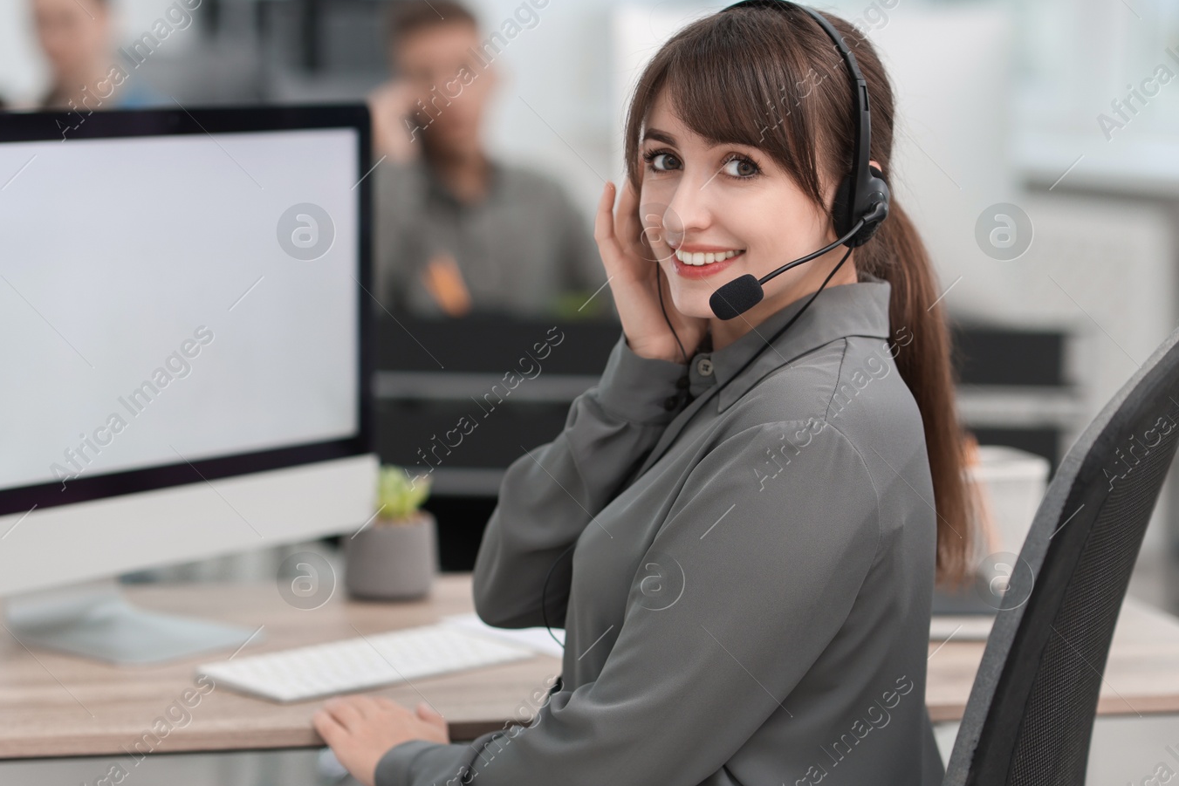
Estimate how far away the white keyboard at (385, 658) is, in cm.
346.4
